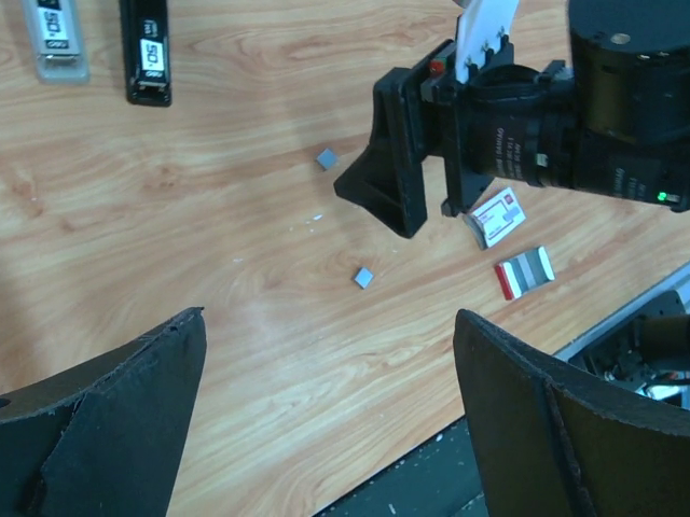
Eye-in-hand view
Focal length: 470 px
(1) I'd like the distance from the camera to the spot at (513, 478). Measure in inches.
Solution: The depth is 3.9 in.
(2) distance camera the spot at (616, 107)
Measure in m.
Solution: Somewhere near 0.174 m.
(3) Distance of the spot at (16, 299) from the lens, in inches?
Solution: 11.2 in or so.
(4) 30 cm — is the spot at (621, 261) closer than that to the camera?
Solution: no
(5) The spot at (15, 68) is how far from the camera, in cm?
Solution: 31.0 cm, roughly.
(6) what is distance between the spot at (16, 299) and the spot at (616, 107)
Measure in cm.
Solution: Straight line: 33.6 cm.
